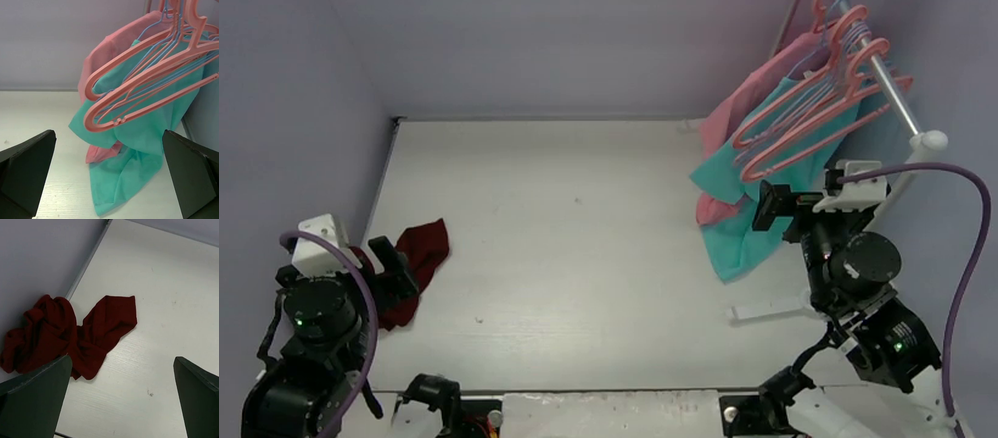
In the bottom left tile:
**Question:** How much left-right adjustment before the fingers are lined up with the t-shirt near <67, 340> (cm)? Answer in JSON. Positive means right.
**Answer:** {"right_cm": -13.4}

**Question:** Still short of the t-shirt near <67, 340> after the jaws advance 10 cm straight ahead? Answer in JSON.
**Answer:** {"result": true}

